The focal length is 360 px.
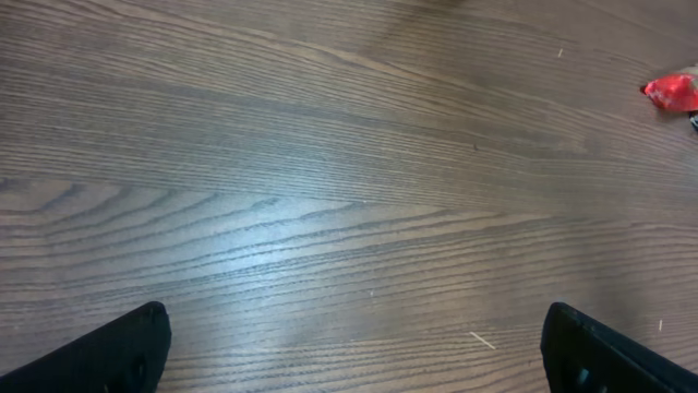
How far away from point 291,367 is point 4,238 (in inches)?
8.31

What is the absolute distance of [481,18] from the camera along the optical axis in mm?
467

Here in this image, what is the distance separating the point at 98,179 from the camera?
254mm

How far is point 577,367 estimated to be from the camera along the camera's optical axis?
0.07 m

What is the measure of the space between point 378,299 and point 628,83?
566mm

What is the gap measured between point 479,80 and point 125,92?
37.6cm

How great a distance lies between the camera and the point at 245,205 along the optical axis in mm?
289

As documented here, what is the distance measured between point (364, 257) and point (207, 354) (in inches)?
5.73

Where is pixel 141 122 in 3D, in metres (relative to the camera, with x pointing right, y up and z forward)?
(-0.163, 0.058, 0.274)

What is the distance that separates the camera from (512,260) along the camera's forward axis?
15.10 inches

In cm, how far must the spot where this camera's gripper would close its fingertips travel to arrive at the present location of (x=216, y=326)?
20.2

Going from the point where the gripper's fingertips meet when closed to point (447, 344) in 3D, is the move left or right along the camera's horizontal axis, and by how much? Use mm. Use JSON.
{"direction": "right", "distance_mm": 91}

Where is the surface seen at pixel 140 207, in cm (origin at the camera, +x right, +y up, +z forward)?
(-15.6, -0.8, 26.0)

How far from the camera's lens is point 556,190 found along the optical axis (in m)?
0.44

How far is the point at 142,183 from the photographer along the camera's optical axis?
0.865ft

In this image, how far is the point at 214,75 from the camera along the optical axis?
306 mm

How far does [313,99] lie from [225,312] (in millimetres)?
203

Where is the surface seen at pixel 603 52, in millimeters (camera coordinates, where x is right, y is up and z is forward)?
(405, 232, 562)

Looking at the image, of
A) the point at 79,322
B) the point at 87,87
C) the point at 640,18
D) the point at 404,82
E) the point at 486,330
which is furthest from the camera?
the point at 640,18

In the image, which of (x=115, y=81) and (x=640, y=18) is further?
(x=640, y=18)

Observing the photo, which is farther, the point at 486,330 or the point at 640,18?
the point at 640,18

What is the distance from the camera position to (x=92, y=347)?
7.1 centimetres

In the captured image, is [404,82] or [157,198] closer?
[157,198]

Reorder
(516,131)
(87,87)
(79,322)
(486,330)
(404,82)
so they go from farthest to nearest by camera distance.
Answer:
(516,131) → (404,82) → (486,330) → (87,87) → (79,322)

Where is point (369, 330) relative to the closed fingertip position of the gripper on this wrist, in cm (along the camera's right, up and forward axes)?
(1.7, -8.0, 20.9)

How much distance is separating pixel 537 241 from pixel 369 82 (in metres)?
0.26

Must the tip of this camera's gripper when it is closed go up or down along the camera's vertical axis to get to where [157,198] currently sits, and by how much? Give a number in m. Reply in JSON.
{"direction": "up", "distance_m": 0.033}
